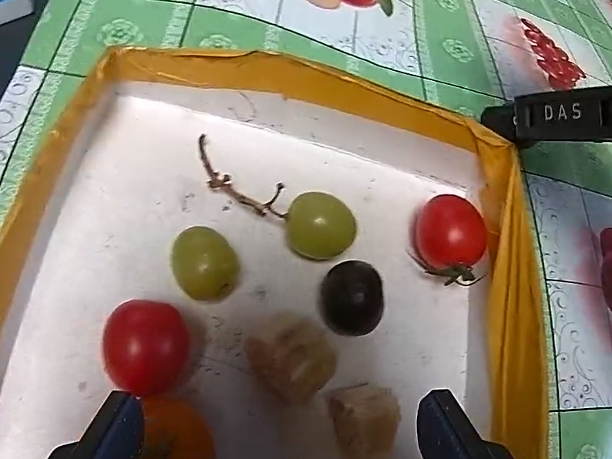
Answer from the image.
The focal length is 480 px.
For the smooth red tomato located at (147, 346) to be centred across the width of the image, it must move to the right.
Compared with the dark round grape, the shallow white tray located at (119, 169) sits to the left in the photo.
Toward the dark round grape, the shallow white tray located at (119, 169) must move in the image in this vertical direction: down.
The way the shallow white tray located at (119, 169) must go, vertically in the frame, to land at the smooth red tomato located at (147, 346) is down.
